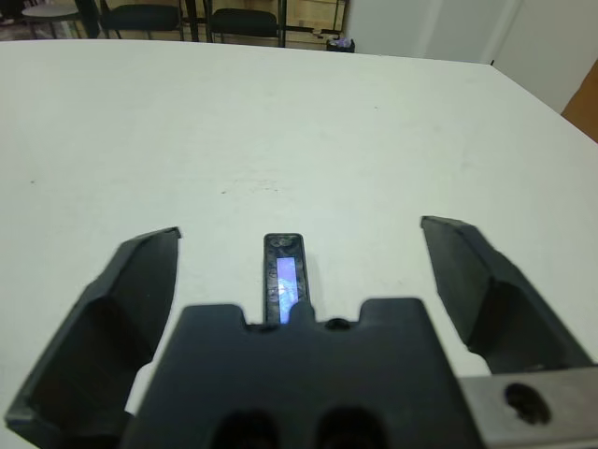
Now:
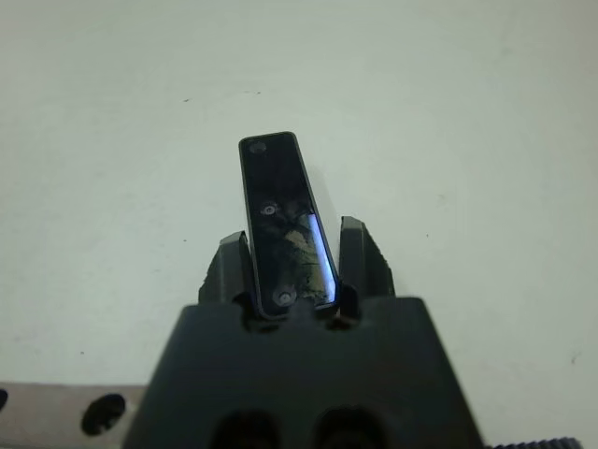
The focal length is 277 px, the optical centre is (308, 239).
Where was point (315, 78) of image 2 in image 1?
[318, 179]
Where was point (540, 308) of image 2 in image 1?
[459, 369]
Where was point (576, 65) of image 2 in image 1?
[518, 178]
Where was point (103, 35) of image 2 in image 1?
[158, 125]
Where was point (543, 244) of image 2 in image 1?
hidden
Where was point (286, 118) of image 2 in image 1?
[295, 211]
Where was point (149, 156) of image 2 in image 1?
[195, 234]
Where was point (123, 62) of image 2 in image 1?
[176, 152]
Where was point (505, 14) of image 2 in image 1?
[469, 129]
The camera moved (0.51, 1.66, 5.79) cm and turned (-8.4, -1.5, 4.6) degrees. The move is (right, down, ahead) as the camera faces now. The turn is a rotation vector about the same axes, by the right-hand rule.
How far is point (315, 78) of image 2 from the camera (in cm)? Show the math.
Match in image 1: (318, 179)
Lens distortion: small
With the camera's turn undone = (318, 179) rotated by (8.4, 1.5, -4.6) degrees = (319, 134)
Parallax in y = 134 − 78 = 56 px
Pixels from centre = 134 − 239 = -105 px
Depth = (focal length × move down − pixels from centre × move ahead) ÷ parallax = (277 × 1.66 − (-105) × 5.79) ÷ 56 = (459.82 − (-607.95)) ÷ 56 = 1067.77 ÷ 56 = 19.1 cm
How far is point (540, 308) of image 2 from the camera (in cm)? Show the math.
Match in image 1: (459, 369)
Lens distortion: small
With the camera's turn undone = (459, 369) rotated by (8.4, 1.5, -4.6) degrees = (468, 312)
Parallax in x = 468 − 540 = -72 px
Pixels from centre = 468 − 308 = 160 px
Depth = (focal length × move right − pixels from centre × move ahead) ÷ parallax = (277 × 0.51 − 160 × 5.79) ÷ (-72) = (141.27 − 926.4) ÷ (-72) = -785.13 ÷ (-72) = 10.9 cm
